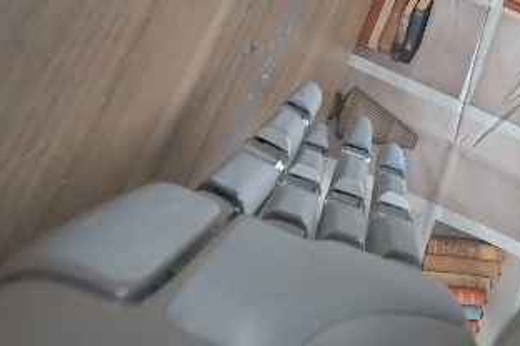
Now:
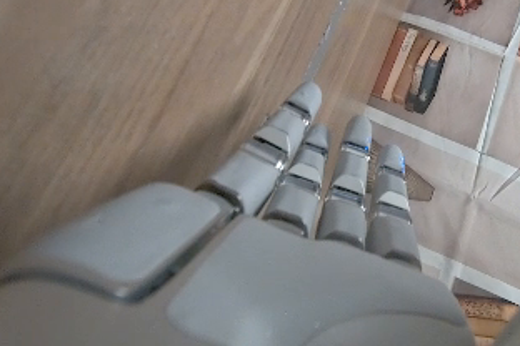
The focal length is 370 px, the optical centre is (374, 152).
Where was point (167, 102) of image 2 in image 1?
[152, 11]
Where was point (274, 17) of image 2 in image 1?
out of view
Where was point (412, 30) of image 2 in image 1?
out of view
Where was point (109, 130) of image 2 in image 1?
[98, 29]
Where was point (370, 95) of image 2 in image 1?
[356, 44]
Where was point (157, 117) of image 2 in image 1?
[143, 24]
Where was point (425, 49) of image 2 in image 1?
out of view
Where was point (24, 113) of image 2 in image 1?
out of view
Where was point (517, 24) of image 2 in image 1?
out of view
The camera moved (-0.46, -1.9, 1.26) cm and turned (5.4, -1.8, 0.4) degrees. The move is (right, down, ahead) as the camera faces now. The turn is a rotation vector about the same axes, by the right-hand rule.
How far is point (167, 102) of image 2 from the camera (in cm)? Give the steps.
In image 1: (152, 11)
Lens distortion: small, but non-square pixels can throw off triangulation
Estimated depth ≈ 13.6 cm
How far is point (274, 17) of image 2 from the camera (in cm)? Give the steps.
In image 1: out of view, so can't triangulate
Estimated depth ≈ 19.4 cm
